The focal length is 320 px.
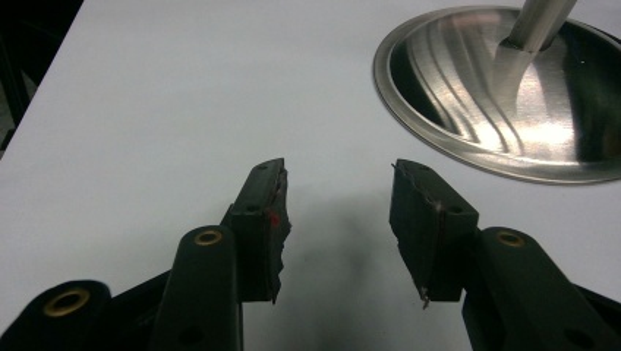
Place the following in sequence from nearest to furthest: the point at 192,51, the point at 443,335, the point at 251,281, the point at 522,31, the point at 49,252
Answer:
the point at 251,281 < the point at 443,335 < the point at 49,252 < the point at 522,31 < the point at 192,51

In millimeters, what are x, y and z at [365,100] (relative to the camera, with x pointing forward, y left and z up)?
(169, -29, 40)

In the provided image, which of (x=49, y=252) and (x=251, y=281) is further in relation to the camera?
(x=49, y=252)

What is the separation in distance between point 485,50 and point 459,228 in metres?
0.15

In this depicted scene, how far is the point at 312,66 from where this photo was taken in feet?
0.62

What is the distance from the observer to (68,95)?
187 millimetres

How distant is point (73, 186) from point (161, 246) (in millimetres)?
59

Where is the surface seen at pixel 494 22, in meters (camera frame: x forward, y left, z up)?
(0.194, -0.113, 0.095)

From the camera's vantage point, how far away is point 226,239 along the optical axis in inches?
2.58

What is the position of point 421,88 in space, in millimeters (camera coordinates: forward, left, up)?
(164, -57, 45)

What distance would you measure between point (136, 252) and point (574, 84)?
0.22 m

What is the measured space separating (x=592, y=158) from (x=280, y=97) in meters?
0.15

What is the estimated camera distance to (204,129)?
16.3 cm

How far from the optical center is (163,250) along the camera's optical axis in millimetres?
124

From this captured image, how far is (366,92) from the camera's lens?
172 mm

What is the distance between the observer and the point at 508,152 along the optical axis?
137 mm

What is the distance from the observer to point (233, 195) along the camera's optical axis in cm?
13.8

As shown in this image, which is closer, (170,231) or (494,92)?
(170,231)

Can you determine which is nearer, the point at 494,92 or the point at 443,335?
the point at 443,335

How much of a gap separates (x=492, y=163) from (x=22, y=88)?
4.322 ft

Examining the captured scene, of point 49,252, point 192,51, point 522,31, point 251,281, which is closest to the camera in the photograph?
point 251,281

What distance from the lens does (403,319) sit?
4.08 inches
